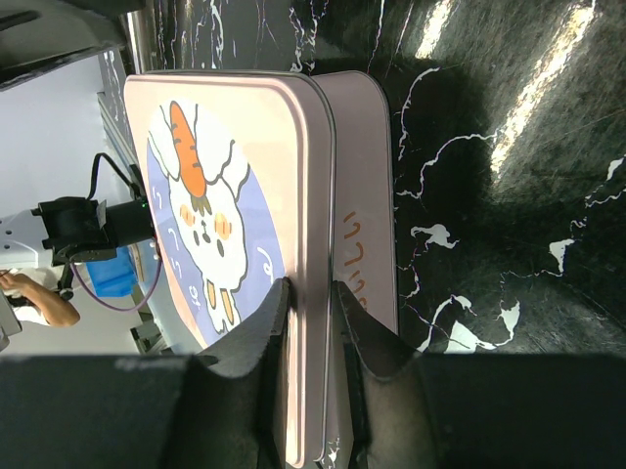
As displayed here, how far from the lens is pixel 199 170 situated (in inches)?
7.32

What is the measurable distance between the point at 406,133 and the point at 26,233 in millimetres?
503

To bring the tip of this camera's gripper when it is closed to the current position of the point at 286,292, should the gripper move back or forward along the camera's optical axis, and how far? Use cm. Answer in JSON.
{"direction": "back", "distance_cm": 2.0}

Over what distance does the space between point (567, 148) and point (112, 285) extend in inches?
44.94

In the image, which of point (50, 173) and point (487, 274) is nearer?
point (487, 274)

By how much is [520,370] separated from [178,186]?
0.689 ft

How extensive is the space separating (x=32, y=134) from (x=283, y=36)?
72.0 cm

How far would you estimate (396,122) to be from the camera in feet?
0.524

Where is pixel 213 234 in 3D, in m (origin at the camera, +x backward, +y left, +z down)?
(-0.195, 0.053, -0.002)

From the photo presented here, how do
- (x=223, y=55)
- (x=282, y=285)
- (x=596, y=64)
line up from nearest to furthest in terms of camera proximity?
1. (x=596, y=64)
2. (x=282, y=285)
3. (x=223, y=55)

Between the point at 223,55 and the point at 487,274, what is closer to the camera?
the point at 487,274

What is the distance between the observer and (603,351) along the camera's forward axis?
120mm

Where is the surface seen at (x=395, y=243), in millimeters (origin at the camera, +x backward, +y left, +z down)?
(-182, -37, 2)

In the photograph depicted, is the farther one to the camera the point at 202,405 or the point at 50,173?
the point at 50,173

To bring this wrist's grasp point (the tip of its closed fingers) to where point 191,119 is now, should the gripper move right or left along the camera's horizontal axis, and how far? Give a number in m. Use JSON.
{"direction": "left", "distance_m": 0.056}

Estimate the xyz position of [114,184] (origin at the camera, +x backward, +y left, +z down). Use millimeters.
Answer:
(-864, 459, -124)

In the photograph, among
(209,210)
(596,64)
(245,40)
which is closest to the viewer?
(596,64)

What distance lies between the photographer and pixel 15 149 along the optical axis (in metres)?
0.705

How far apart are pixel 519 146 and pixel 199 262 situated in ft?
0.579

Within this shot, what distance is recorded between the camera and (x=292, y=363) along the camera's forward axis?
157 millimetres

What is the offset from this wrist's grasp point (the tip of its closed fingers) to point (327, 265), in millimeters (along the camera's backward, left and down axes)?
(8, -6, -10)

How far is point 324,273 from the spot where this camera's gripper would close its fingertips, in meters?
0.011

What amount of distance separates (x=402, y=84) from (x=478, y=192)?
52 millimetres

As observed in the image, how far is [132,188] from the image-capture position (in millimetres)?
607

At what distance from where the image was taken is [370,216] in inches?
6.43

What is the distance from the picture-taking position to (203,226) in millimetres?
203

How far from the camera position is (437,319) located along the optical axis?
174mm
